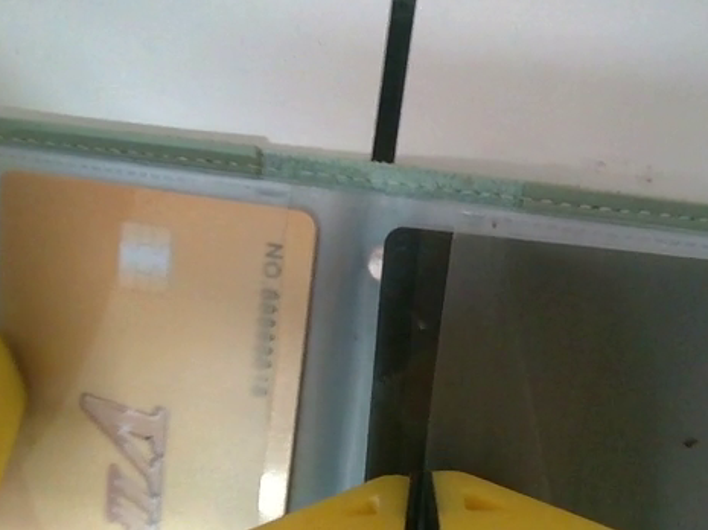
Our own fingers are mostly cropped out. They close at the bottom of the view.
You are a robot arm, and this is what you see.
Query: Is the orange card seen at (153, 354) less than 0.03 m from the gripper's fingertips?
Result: Nope.
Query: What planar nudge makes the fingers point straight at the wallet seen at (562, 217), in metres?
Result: Right 0.022 m, up 0.039 m.
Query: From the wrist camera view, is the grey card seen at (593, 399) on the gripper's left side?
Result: Nope.
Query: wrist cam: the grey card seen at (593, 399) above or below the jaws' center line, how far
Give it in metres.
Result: Up 0.012 m.
